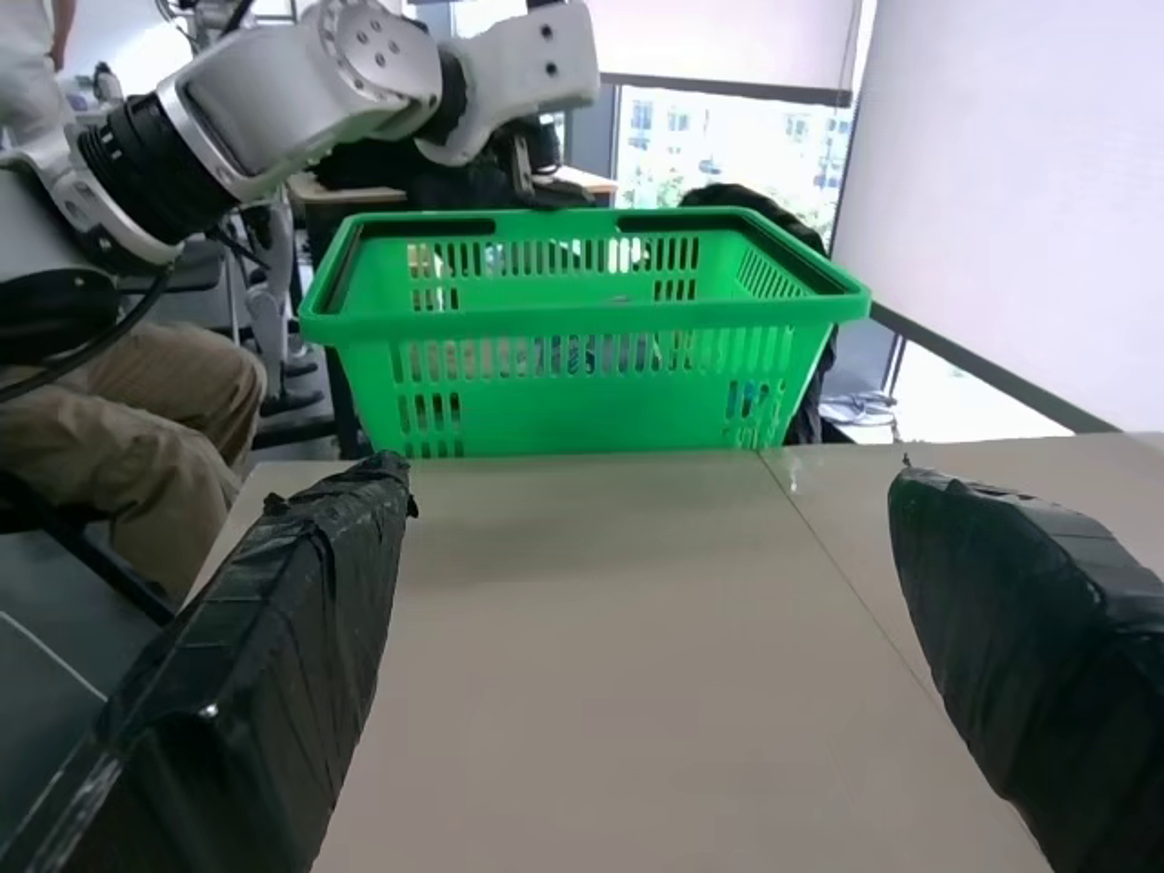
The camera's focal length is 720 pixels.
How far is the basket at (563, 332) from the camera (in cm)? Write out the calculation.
Actual size ≈ 34.0 cm
Opposite edges: (306, 337), (832, 327)
Size in the image = √((832 - 306)² + (337 - 327)²) = 526 px
Distance = focal length · actual size / size in the image = 720 · 34.0 / 526 = 46.5 cm
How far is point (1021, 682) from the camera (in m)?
0.070
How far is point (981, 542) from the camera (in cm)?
7.7
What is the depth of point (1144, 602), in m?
0.061
